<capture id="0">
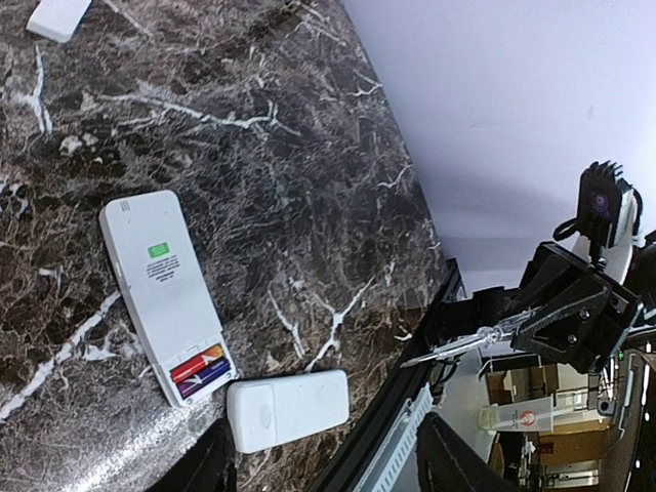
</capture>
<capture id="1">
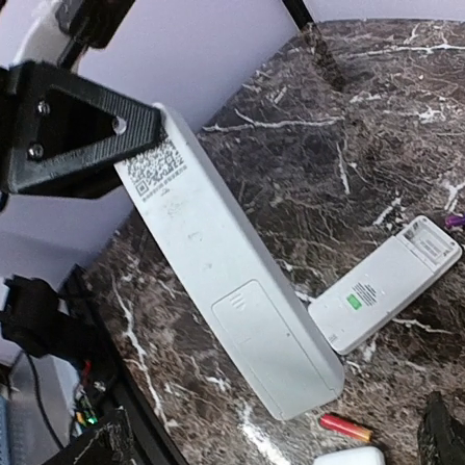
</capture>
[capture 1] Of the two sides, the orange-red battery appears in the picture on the right.
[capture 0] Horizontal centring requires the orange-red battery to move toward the right.
